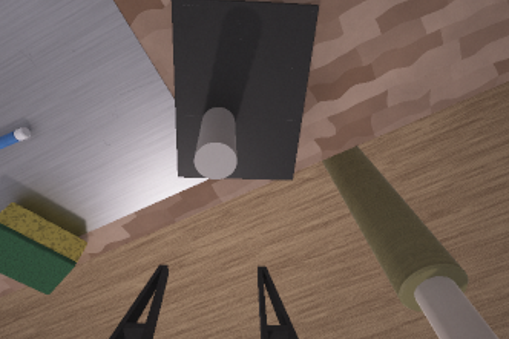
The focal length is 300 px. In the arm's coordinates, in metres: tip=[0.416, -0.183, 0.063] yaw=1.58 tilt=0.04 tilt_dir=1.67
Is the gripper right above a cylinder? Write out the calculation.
Cylinder: at (216, 144)
Going straight down, the gripper lands at: (219, 161)
Error right in the picture: about -0.001 m
Error up in the picture: about 0.013 m
Picture right, in the arm's axes = (cos(yaw), sin(yaw)) = (cos(1.58), sin(1.58)) = (-0.009, 1.000)
Picture up, in the arm's axes = (-sin(yaw), cos(yaw)) = (-1.000, -0.009)
Move = error right * picture right + error up * picture up = -0.001 * (-0.009, 1.000) + 0.013 * (-1.000, -0.009) = (-0.013, -0.001) m
Target = tip + move = (0.416, -0.183) + (-0.013, -0.001) = (0.403, -0.184) m
Length of the move = sqrt((-0.013)^2 + (-0.001)^2) = 0.013 m
Lined up (within 0.02 m)? 0.013 < 0.02, so yes
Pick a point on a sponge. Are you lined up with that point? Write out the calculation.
Sponge: at (28, 249)
Going straight down, the gripper lands at: (219, 161)
Error right in the picture: about -0.205 m
Error up in the picture: about -0.142 m
Picture right, in the arm's axes = (cos(yaw), sin(yaw)) = (cos(1.58), sin(1.58)) = (-0.009, 1.000)
Picture up, in the arm's axes = (-sin(yaw), cos(yaw)) = (-1.000, -0.009)
Move = error right * picture right + error up * picture up = -0.205 * (-0.009, 1.000) + (-0.142) * (-1.000, -0.009) = (0.144, -0.204) m
Target = tip + move = (0.416, -0.183) + (0.144, -0.204) = (0.560, -0.387) m
Length of the move = sqrt(0.144^2 + (-0.204)^2) = 0.250 m
Lined up (within 0.02 m)? 0.250 >= 0.02, so no
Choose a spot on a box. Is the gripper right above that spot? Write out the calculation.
Box: at (243, 78)
Going straight down, the gripper lands at: (219, 161)
Error right in the picture: about 0.019 m
Error up in the picture: about 0.041 m
Picture right, in the arm's axes = (cos(yaw), sin(yaw)) = (cos(1.58), sin(1.58)) = (-0.009, 1.000)
Picture up, in the arm's axes = (-sin(yaw), cos(yaw)) = (-1.000, -0.009)
Move = error right * picture right + error up * picture up = 0.019 * (-0.009, 1.000) + 0.041 * (-1.000, -0.009) = (-0.041, 0.019) m
Target = tip + move = (0.416, -0.183) + (-0.041, 0.019) = (0.375, -0.164) m
Length of the move = sqrt((-0.041)^2 + 0.019^2) = 0.045 m
Lined up (within 0.02 m)? 0.045 >= 0.02, so no
